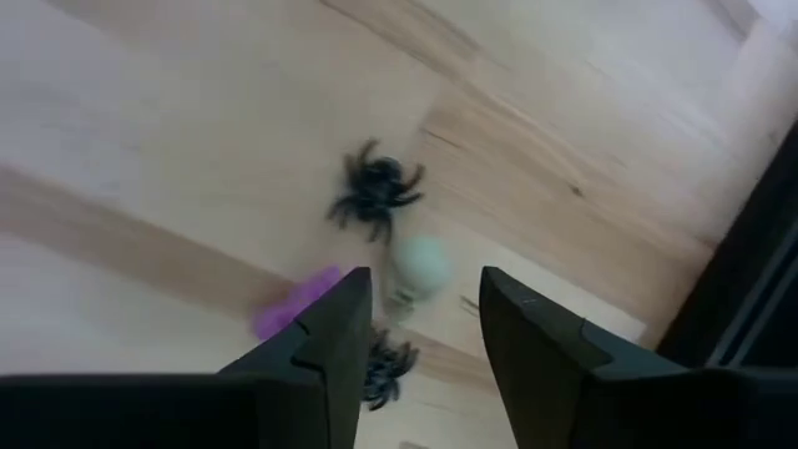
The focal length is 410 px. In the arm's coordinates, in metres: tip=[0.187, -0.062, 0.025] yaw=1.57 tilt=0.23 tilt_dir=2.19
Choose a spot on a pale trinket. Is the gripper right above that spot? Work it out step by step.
Pale trinket: pixel (418, 265)
Going straight down, the gripper lands at: (404, 251)
Gap right in the image ≈ 0.005 m
Gap up in the image ≈ -0.005 m
Image right, in the arm's axes = (cos(yaw), sin(yaw)) = (cos(1.57), sin(1.57)) = (0.001, 1.000)
Image up, in the arm's axes = (-sin(yaw), cos(yaw)) = (-1.000, 0.001)
Move = gap right × image right + gap up × image up = 0.005 × (0.001, 1.000) + (-0.005) × (-1.000, 0.001) = (0.005, 0.005) m
New position = tip + move = (0.187, -0.062) + (0.005, 0.005) = (0.192, -0.057) m
Distance to move = √(0.005² + 0.005²) = 0.007 m
Lined up (within 0.02 m)? 0.007 < 0.02, so yes
